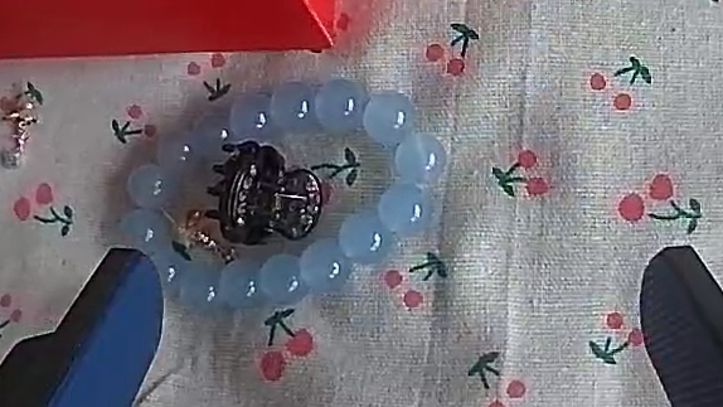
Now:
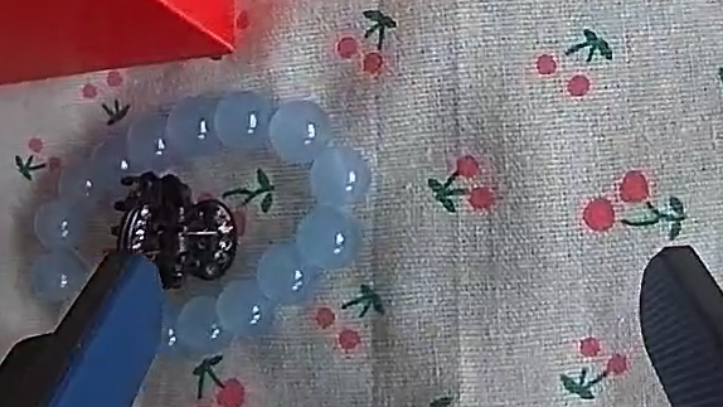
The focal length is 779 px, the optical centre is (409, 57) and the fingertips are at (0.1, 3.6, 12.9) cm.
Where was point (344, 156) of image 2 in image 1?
[424, 142]
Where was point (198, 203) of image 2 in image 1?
[292, 172]
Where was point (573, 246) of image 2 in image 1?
[609, 232]
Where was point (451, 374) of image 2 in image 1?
[499, 333]
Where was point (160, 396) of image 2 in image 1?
[231, 343]
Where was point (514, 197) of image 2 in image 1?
[564, 187]
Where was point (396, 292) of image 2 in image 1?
[458, 260]
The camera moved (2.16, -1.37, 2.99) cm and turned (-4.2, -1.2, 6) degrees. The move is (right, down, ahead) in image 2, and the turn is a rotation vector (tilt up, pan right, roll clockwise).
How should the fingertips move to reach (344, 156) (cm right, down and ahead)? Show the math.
In image 1: (424, 142)
Lens distortion: small
Without the rotation = (424, 142) rotated by (4.2, 1.2, -6) degrees = (446, 82)
Shift in x = 446 - 344 = 102 px
Pixels from centre = 446 - 409 = 37 px
Depth = (focal length * move right - pixels from centre * move ahead) / shift = (779 * 2.16 - 37 * 2.99) / 102 = (1682.64 - 110.63) / 102 = 1572.01 / 102 = 15.4 cm
Right of the camera = (x - centre x) * depth / focal length = (344 - 409) * 15.4 / 779 = -1.3 cm
Down from the camera = (y - centre y) * depth / focal length = (156 - 57) * 15.4 / 779 = 2.0 cm
Offset = (right, down, depth) - fingertips = (-1.3, 2.0, 15.4) - (0.1, 3.6, 12.9) = (-1.4, -1.6, 2.5) cm
Would closing now pinch that exact spot? no
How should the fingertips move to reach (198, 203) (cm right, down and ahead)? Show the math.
In image 1: (292, 172)
Lens distortion: small
Without the rotation = (292, 172) rotated by (4.2, 1.2, -6) degrees = (319, 125)
Shift in x = 319 - 198 = 121 px
Pixels from centre = 319 - 409 = -90 px
Depth = (focal length * move right - pixels from centre * move ahead) / shift = (779 * 2.16 - (-90) * 2.99) / 121 = (1682.64 - (-269.1)) / 121 = 1951.74 / 121 = 16.1 cm
Right of the camera: about -4.5 cm
Down from the camera: about 3.1 cm
Offset = (right, down, depth) - fingertips = (-4.5, 3.1, 16.1) - (0.1, 3.6, 12.9) = (-4.6, -0.5, 3.2) cm
Would closing now pinch that exact spot? no
